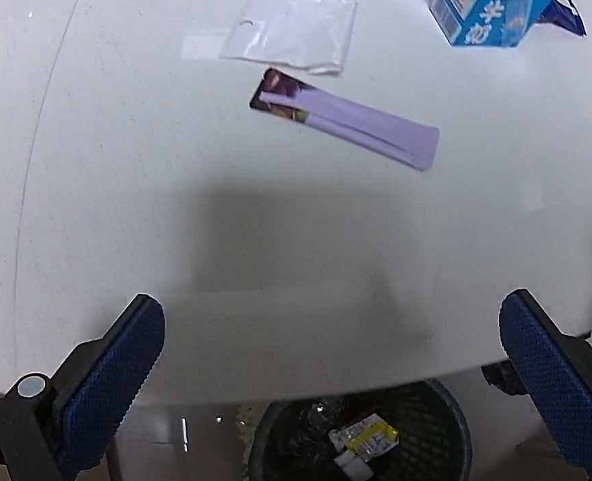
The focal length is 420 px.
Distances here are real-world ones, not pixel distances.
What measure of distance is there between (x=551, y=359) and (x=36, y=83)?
0.900 ft

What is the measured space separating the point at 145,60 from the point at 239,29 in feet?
0.201

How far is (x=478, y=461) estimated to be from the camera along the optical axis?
94.2cm

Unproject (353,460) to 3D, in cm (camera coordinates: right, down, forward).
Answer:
(9.1, 38.5, 64.8)

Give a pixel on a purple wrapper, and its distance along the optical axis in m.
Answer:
[344, 117], 0.213 m

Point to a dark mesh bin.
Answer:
(361, 471)

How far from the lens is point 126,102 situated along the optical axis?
0.678ft

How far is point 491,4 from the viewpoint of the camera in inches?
8.25

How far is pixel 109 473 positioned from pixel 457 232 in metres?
1.000

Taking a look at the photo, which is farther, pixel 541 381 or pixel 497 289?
pixel 497 289

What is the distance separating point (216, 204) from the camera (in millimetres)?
196

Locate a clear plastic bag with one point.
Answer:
(297, 36)

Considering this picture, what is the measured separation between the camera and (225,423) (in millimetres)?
896

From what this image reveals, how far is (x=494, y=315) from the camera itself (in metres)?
0.194

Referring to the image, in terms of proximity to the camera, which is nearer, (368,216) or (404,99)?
(368,216)

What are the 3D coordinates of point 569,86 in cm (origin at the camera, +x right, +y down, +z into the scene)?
(21.0, -11.3, 25.6)

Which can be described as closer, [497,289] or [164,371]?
[164,371]

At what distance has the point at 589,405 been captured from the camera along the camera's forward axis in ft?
0.198

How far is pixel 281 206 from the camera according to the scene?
199mm

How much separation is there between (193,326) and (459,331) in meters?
0.124
